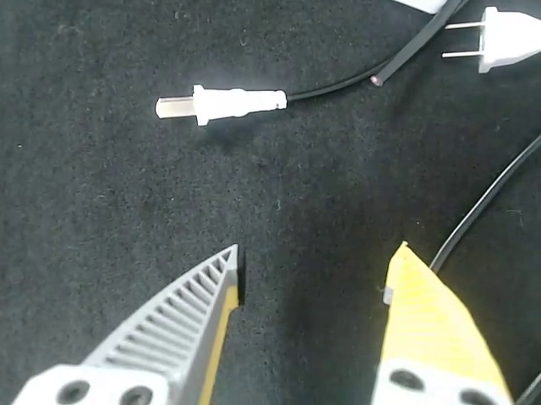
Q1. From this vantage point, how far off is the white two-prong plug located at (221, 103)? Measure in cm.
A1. 16.0 cm

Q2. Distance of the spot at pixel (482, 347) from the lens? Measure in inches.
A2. 3.2 in

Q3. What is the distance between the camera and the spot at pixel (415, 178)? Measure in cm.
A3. 16.3 cm

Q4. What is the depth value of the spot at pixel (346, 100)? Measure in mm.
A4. 168 mm

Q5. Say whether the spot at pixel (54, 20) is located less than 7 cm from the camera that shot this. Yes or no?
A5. No

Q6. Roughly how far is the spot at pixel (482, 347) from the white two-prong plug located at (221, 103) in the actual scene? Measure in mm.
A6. 124 mm

